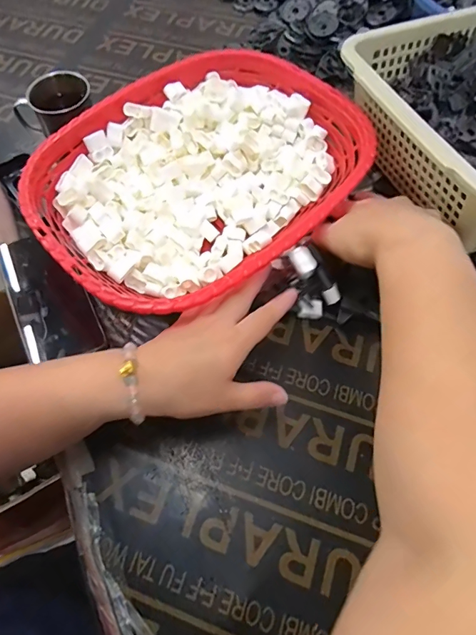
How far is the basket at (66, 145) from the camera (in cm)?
45.1
